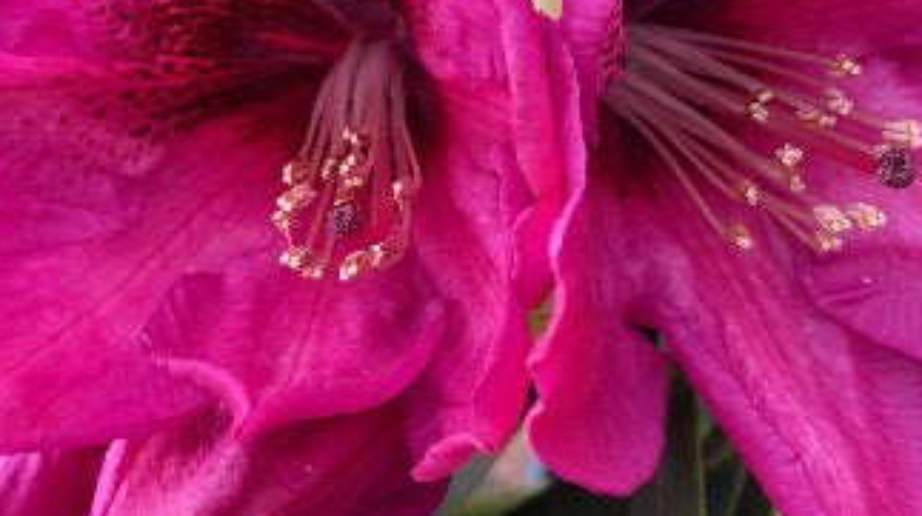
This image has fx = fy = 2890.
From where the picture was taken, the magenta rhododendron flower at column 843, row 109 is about twenty-six centimetres away.
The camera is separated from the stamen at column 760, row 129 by twenty-seven centimetres.
